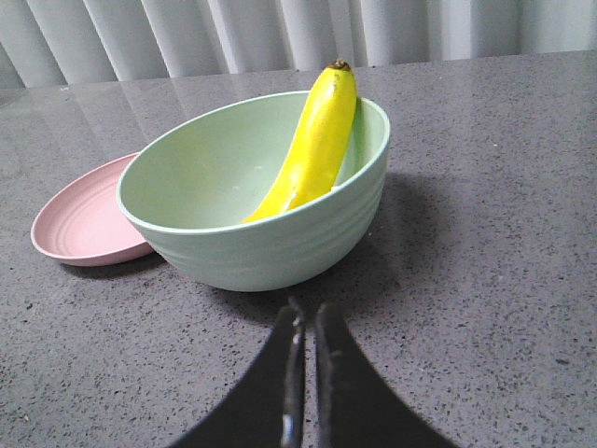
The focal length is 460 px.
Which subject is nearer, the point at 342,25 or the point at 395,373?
the point at 395,373

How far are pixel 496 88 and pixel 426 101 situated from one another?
0.267ft

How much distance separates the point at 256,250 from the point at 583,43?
55.4cm

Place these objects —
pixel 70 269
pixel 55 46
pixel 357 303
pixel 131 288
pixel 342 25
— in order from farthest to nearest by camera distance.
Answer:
pixel 55 46 → pixel 342 25 → pixel 70 269 → pixel 131 288 → pixel 357 303

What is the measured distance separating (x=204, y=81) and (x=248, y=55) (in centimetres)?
9.6

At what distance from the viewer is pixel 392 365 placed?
26.9 centimetres

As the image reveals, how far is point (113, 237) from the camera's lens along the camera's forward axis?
1.465ft

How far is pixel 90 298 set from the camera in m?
0.383

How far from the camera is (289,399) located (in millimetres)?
73

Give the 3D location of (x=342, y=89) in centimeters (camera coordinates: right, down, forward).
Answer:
(3.1, -9.5, 34.9)

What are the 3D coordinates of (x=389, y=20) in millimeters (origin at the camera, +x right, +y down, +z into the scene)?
(129, -286, 678)

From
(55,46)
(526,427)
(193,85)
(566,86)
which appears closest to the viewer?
(526,427)

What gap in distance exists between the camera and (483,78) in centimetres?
58.2

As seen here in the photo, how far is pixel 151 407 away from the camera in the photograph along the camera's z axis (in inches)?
11.03

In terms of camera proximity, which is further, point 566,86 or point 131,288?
point 566,86

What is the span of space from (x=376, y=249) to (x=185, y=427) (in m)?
0.182

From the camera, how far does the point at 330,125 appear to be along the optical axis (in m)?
0.351

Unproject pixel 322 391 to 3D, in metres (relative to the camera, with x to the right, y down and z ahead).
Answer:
(0.003, 0.030, 0.078)

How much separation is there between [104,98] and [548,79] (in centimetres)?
76.3

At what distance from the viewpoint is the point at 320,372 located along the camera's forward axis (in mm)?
84

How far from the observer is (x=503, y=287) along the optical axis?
0.985 feet

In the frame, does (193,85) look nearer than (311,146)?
No

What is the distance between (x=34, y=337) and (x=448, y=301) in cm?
31.0
